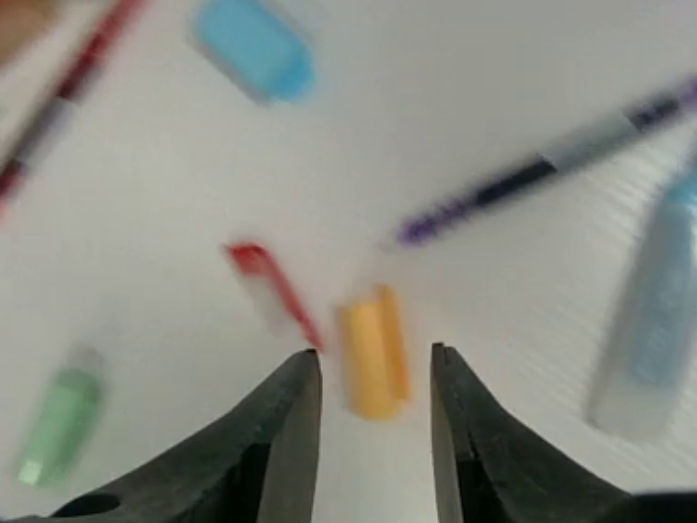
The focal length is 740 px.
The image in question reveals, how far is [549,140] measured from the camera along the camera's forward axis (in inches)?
9.86

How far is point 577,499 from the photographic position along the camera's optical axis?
7.2 centimetres

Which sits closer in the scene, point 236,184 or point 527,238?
point 527,238

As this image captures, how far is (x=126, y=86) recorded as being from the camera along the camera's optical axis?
0.938ft

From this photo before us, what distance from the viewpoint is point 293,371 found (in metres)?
0.130

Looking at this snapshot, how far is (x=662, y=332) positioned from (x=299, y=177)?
0.448ft

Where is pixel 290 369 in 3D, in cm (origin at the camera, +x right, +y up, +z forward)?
(-1.0, -1.9, 13.2)

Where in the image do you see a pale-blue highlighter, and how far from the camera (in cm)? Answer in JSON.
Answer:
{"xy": [657, 299], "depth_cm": 23.3}

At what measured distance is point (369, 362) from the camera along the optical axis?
0.241m

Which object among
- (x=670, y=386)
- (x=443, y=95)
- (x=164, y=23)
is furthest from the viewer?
(x=164, y=23)

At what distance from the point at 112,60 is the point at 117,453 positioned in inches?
5.85

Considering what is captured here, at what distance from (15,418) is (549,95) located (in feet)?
0.757

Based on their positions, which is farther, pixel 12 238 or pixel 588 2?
pixel 12 238

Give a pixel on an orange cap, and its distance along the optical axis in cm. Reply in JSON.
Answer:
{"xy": [373, 355], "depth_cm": 24.1}

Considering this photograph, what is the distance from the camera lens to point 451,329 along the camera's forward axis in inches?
9.97

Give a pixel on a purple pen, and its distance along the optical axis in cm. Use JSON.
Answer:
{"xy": [555, 158], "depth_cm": 24.8}

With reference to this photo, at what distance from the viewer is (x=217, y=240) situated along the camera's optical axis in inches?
10.77

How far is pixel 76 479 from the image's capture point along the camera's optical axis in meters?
0.277

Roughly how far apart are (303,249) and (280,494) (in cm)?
17.2

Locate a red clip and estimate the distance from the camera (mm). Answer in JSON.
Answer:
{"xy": [282, 290], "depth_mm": 265}

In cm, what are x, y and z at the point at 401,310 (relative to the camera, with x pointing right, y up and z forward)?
(1.9, -1.7, 25.7)
